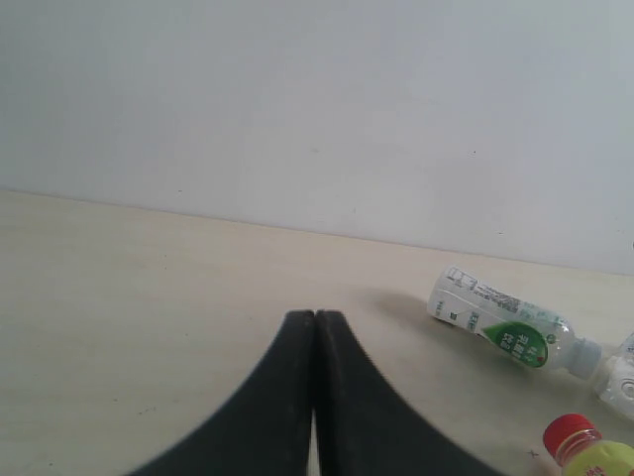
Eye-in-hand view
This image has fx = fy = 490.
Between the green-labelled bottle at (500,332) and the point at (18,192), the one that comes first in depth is the green-labelled bottle at (500,332).
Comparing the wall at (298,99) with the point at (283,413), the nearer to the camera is the point at (283,413).
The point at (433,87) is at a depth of 66 centimeters.
